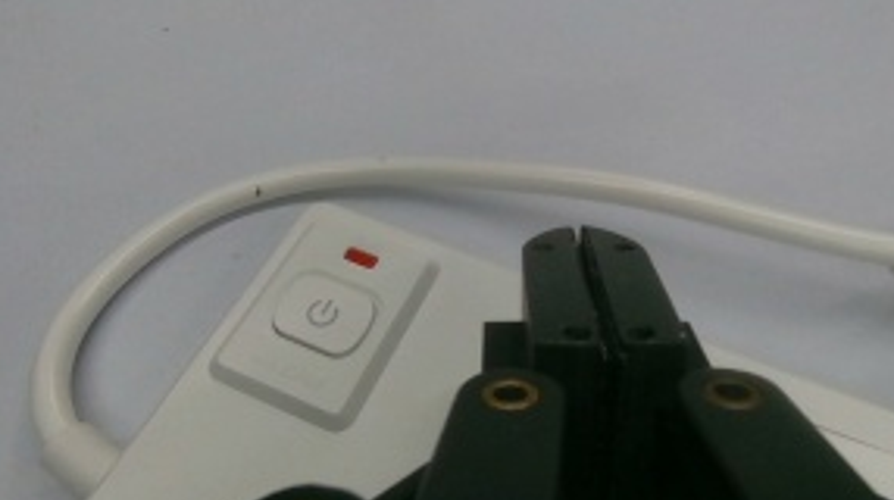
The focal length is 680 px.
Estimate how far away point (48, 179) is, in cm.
17.9
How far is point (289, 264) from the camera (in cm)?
13.4
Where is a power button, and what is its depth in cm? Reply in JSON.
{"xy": [323, 317], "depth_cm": 12.6}
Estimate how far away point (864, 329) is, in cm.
15.8
